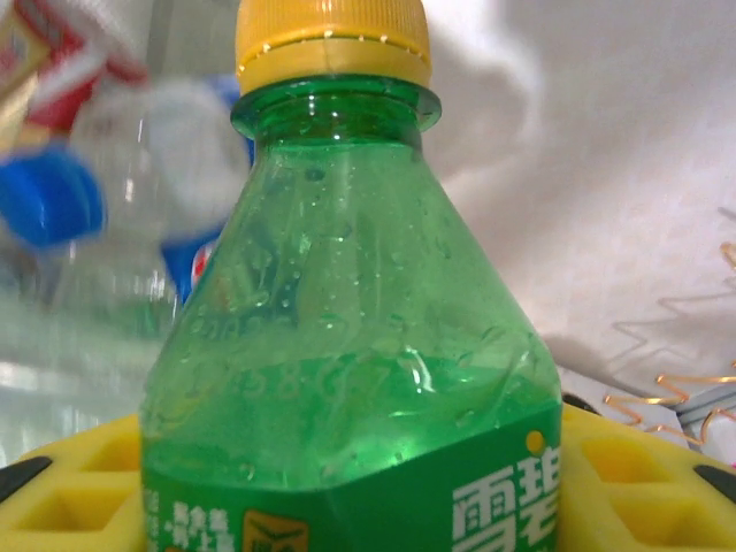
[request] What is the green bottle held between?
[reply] Two yellow gripper fingers
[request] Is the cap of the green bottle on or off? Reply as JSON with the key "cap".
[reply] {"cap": "on"}
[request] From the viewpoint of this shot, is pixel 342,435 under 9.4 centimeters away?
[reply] yes
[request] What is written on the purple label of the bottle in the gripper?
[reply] The label on that bottle is green, not purple, and it shows white Chinese characters.
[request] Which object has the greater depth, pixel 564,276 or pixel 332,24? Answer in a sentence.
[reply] Out of pixel 564,276 and pixel 332,24, the one further from the camera is pixel 564,276.
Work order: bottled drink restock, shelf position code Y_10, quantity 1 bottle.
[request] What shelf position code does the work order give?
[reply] The work order gives the shelf position code Y_10.
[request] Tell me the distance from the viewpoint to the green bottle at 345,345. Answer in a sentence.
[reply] The green bottle at 345,345 lies at roughly 5.9 centimeters from the camera.
